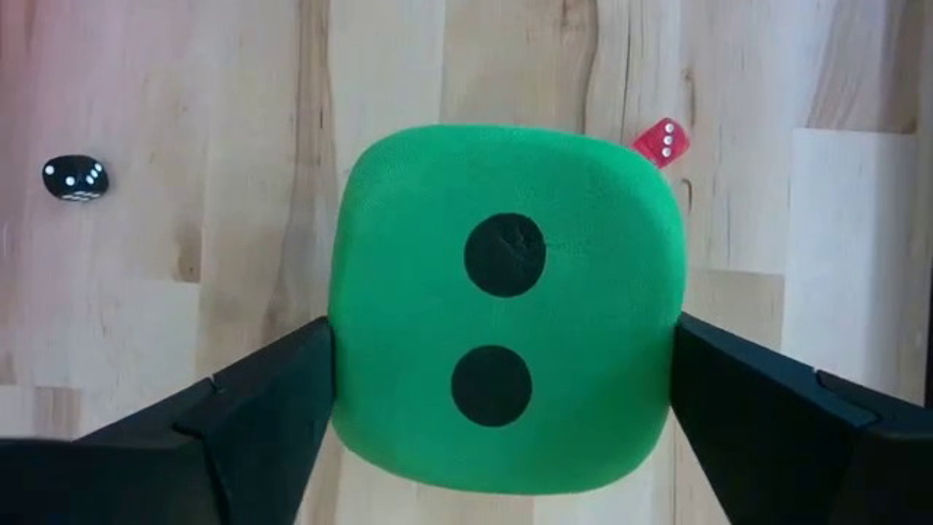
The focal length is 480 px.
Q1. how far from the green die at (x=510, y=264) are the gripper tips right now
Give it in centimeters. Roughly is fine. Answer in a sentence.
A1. The gap between the jaw tips and the green die at (x=510, y=264) is about 2 centimeters.

